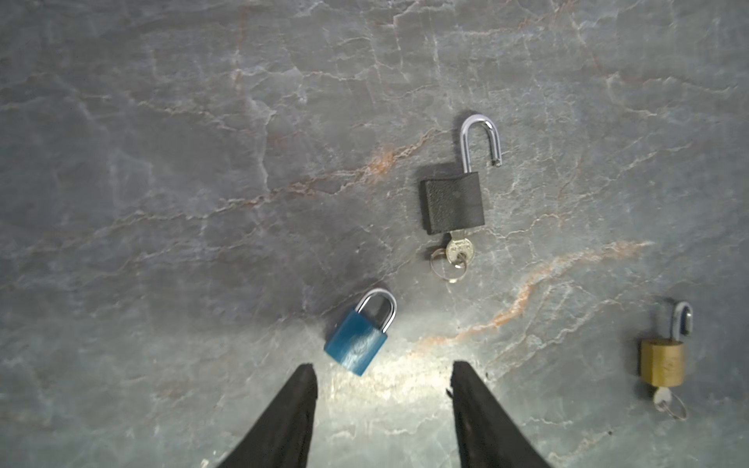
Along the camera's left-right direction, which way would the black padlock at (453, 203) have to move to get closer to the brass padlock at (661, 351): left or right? Right.
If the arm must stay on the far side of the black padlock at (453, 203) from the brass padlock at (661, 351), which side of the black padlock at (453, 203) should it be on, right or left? Left.
